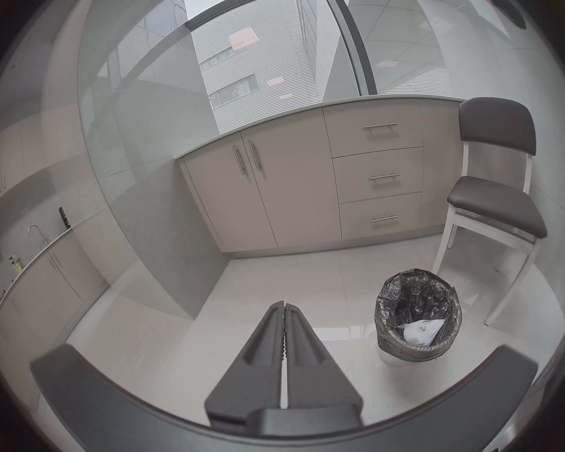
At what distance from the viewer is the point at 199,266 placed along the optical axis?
0.838 metres

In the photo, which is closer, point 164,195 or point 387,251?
point 164,195

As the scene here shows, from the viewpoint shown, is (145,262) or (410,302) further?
(145,262)

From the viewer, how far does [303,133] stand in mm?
609

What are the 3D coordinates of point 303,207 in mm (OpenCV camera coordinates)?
(108, -93, 791)

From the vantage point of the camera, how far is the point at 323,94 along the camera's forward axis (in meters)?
0.872

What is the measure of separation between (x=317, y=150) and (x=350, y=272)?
2.050 ft

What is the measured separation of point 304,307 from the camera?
0.683 m

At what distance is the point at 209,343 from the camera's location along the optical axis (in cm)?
59.1

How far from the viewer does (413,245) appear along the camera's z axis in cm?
77.9

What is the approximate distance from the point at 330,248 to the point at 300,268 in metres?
0.235

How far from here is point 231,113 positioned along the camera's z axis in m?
1.067

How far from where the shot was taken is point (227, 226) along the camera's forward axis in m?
0.931

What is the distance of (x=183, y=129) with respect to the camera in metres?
0.784

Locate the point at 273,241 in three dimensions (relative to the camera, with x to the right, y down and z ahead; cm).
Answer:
(-5.1, 9.2, 93.3)

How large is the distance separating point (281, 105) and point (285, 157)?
65.2 centimetres

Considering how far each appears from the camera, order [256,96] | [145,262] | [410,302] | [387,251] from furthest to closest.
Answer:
1. [256,96]
2. [387,251]
3. [145,262]
4. [410,302]

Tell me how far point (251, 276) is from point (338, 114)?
3.166 ft

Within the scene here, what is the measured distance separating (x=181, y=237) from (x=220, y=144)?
0.512 metres

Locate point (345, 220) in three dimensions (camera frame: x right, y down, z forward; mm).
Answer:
(325, -30, 788)

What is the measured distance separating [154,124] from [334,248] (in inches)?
48.89

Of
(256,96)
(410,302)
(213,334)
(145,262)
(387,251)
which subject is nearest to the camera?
(410,302)

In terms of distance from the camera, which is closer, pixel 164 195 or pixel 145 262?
pixel 145 262
